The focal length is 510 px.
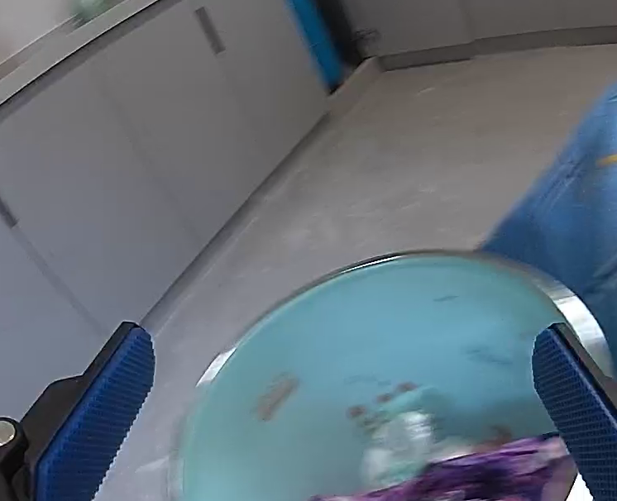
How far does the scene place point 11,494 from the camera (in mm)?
61

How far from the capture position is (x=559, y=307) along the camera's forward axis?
0.225m

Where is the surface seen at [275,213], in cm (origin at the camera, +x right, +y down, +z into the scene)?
(-10.6, -11.5, 161.2)

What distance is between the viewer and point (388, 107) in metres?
1.863

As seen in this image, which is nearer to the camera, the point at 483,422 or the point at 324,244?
the point at 483,422

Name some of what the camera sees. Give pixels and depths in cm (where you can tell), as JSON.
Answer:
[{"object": "purple wrapper", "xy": [474, 484], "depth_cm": 26.4}, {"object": "light-blue bin", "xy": [375, 442]}]

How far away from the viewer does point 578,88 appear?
4.686 feet

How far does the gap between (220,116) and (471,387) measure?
1.273 metres

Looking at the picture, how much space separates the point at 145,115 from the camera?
1.260 metres

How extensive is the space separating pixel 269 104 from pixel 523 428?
1466 millimetres

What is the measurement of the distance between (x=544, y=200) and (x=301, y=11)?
169.3 centimetres

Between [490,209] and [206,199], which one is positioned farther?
[206,199]

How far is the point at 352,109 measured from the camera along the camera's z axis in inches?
77.85

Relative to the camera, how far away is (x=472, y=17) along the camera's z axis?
5.805ft

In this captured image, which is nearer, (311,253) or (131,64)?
(131,64)

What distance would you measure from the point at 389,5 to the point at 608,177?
1.917 meters

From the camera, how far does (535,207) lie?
1.435 ft

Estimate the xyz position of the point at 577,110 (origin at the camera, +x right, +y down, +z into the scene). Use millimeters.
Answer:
(816, -410, 1354)
